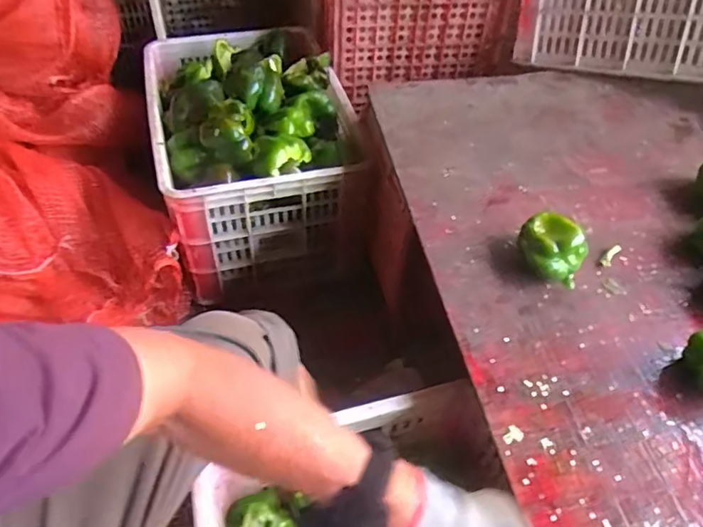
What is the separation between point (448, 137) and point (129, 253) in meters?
0.594

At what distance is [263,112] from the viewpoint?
103.7 centimetres

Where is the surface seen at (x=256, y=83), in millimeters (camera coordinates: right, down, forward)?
(-181, -343, 1075)

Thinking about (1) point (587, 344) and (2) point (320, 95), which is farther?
(2) point (320, 95)

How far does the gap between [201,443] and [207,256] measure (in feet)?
2.275

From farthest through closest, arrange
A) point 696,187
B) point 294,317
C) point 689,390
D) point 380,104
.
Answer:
point 294,317 → point 380,104 → point 696,187 → point 689,390

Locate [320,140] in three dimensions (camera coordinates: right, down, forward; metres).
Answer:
(-0.058, -0.231, 1.057)

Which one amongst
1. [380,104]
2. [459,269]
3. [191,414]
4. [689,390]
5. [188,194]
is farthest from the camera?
[380,104]

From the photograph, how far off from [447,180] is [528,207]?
0.122 metres

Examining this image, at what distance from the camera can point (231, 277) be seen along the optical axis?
1.071 meters

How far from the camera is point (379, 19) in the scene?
3.646ft

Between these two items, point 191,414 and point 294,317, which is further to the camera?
point 294,317

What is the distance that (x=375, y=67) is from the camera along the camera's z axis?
1.186m

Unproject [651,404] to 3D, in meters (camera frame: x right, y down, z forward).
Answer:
(0.315, 0.148, 0.591)

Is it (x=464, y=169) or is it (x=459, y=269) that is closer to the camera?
(x=459, y=269)

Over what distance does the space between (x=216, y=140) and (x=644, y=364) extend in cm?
73.8

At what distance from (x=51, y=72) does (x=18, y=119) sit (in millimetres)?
135

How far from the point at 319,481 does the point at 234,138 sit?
732 mm

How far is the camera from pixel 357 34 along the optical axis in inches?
44.30

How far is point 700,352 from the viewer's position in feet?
1.945

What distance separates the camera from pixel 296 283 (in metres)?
1.094

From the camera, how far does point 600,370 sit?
0.620 metres

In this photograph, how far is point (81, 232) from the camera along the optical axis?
1.037 meters
